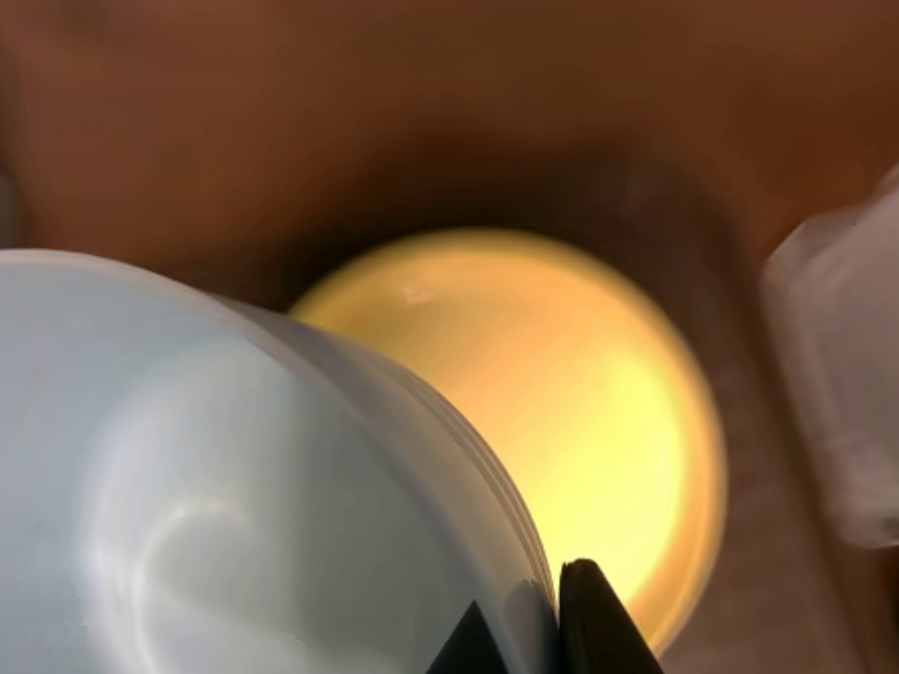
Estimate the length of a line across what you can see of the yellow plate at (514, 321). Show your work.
Physical span ≈ 18.6 cm
Edges: (406, 241), (713, 553)
Span in pixels = √((713 - 406)² + (553 - 241)²) = 438 px
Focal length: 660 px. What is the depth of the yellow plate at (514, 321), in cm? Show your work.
Depth = focal length · physical span / span in pixels = 660 · 18.6 / 438 = 28.0 cm
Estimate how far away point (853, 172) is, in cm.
31.7
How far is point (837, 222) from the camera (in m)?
0.310
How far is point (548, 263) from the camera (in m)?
0.283
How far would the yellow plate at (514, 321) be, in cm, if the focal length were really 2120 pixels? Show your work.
Depth = focal length · physical span / span in pixels = 2120 · 18.6 / 438 = 90.0 cm
